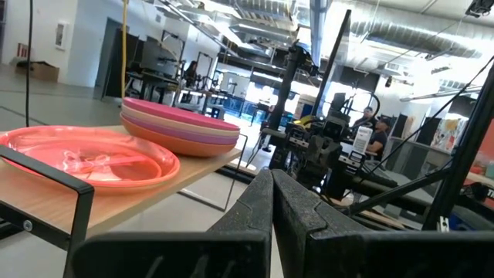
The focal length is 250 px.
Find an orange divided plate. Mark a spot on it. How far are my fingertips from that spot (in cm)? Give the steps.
Where the fingertips would meet: at (272, 184), depth ≈ 11.0 cm
Orange divided plate: at (182, 147), depth ≈ 34.8 cm
Forward = object depth - fingertip depth = 34.8 - 11.0 = 23.8 cm
Right of the fingertips ≈ -10.3 cm
Down from the fingertips ≈ -1.1 cm
Distance = √(forward² + right² + down²) = √(23.8² + (-10.3)² + (-1.1)²) = 26.0 cm
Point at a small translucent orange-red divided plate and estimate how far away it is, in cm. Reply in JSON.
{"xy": [110, 158], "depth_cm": 27.4}
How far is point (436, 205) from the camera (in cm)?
67.8
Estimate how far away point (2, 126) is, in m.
2.590
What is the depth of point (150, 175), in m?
0.263
